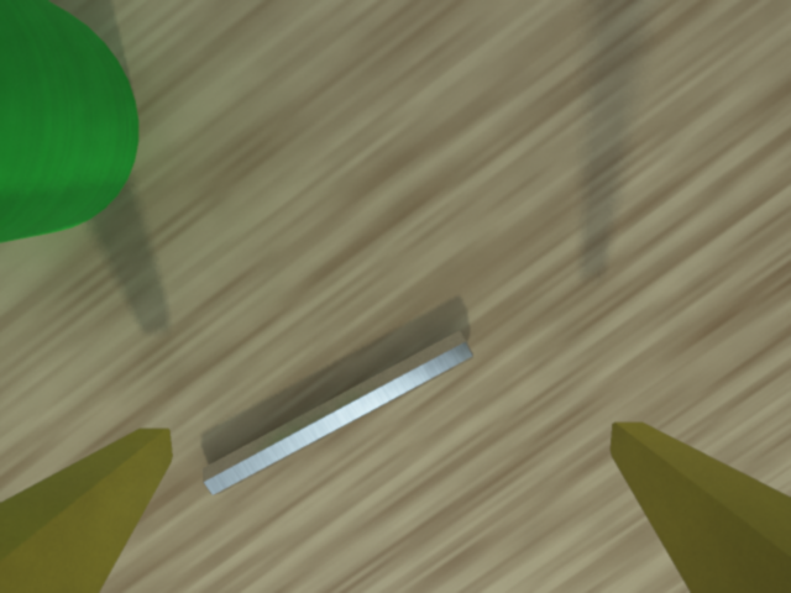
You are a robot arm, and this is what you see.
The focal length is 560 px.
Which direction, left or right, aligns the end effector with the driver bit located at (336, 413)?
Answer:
Easy: left.
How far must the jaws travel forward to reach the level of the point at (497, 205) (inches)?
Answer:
That'd be 1.0 in.
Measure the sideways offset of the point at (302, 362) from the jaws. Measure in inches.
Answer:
About 1.0 in to the left, I think.
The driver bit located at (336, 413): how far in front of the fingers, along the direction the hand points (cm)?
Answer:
Approx. 1.4 cm.
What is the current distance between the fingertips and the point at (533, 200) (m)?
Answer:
Distance is 0.072 m.
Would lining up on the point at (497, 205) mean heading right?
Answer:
Yes.
